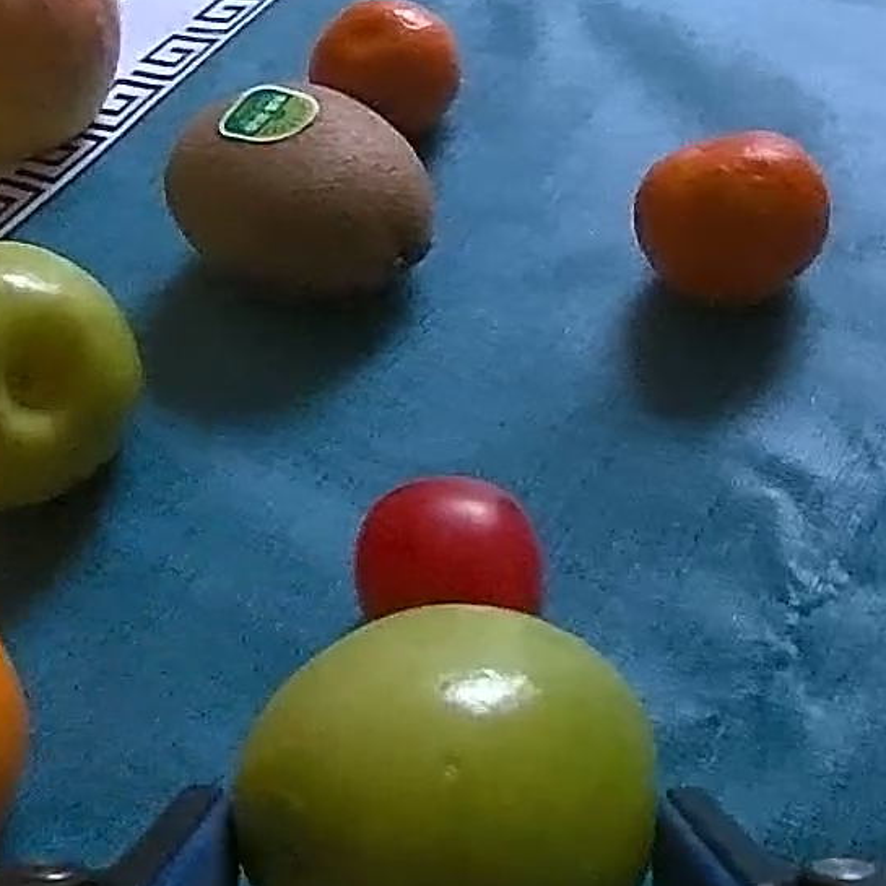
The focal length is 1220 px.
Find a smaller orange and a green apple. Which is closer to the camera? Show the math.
Smaller orange: pixel (730, 213), depth: about 21.8 cm
Green apple: pixel (441, 807), depth: about 12.2 cm
Comparison: 12.2 < 21.8
Closer to the camera: green apple
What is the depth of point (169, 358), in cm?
26.2
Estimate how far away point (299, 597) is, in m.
0.216
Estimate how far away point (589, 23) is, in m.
0.310
